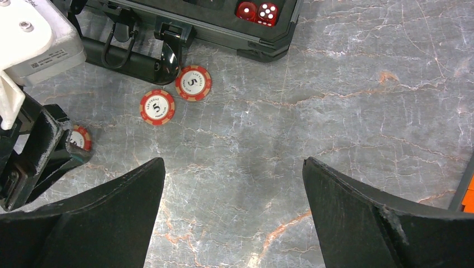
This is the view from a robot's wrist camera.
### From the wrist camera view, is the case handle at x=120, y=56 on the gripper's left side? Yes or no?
Yes.

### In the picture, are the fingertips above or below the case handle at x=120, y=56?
Below.

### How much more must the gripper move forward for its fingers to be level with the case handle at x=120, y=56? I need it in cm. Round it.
About 14 cm.

